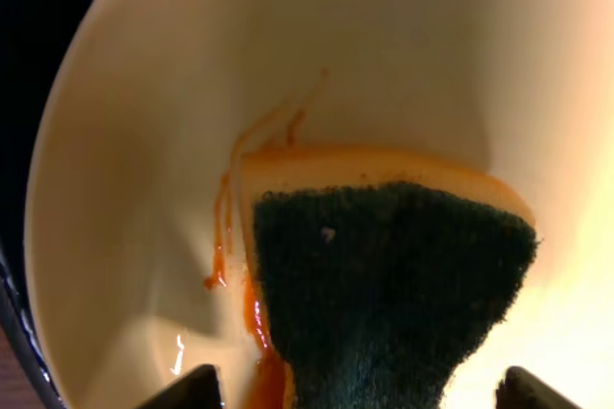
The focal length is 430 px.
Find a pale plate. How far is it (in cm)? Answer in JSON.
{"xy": [585, 97], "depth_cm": 9.7}
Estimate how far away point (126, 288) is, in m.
0.092
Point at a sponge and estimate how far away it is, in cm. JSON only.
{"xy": [392, 243], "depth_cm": 7.0}
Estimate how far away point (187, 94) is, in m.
0.080
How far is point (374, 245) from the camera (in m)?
0.069
